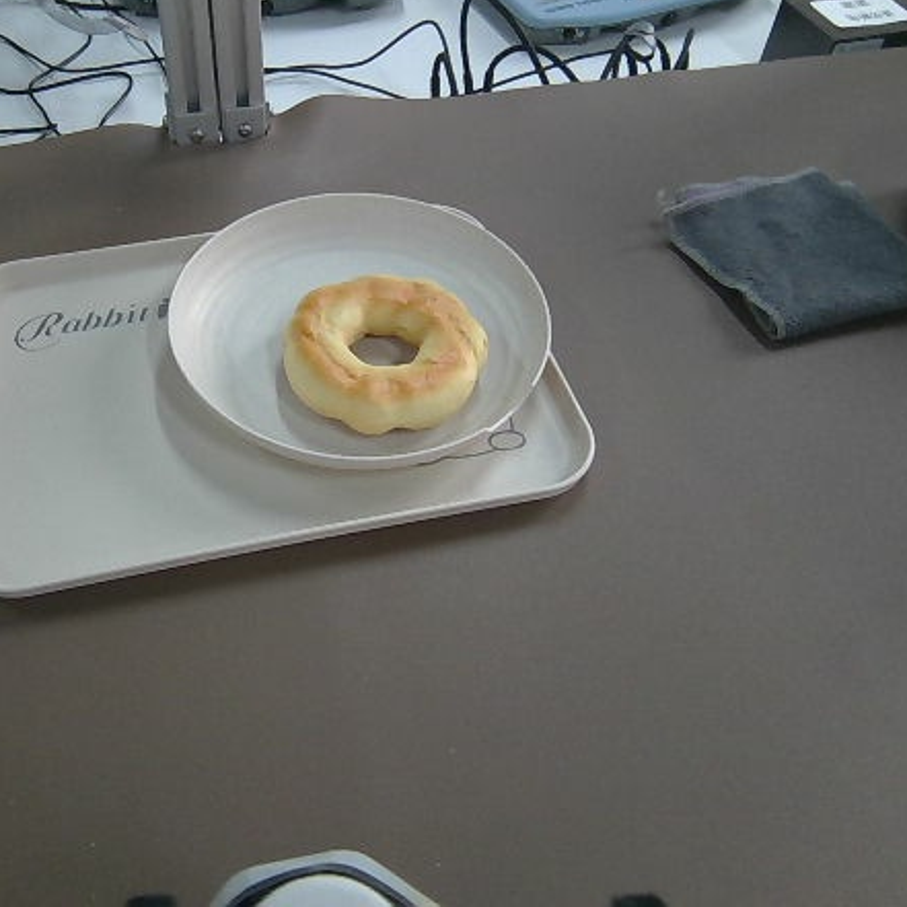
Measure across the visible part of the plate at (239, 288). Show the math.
True size ≈ 19.6 cm
Edge pixels: (169, 331), (550, 331)
Size in the image = 550 − 169 = 381 px
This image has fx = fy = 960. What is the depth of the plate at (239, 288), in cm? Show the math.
Depth = focal length × true size / size in the image = 960 × 19.6 / 381 = 49.4 cm
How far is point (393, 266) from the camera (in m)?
0.555
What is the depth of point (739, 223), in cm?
57.7
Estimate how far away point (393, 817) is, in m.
0.360
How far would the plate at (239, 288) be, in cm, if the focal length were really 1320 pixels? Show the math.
Depth = focal length × true size / size in the image = 1320 × 19.6 / 381 = 67.9 cm
